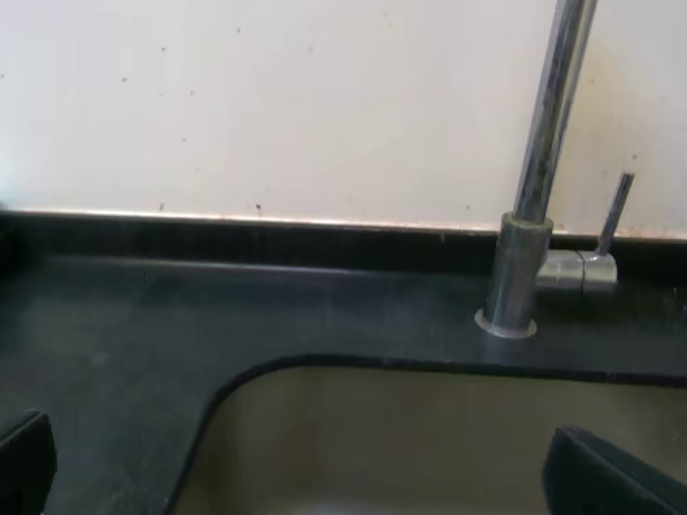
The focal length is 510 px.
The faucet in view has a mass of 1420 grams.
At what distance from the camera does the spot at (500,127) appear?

46.8 centimetres

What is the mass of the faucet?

The mass of the faucet is 1420 grams.

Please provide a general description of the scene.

The image shows a dark countertop with a metal faucet mounted behind a recessed sink basin. A pale wall marked with small dark specks rises behind the counter. Two dark gripper fingers are partly visible at the lower left and lower right edges.

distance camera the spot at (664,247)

50.2 centimetres

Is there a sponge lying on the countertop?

No, no sponge is visible on the countertop.

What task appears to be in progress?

Possibly a task at a sink, though none is clearly underway.

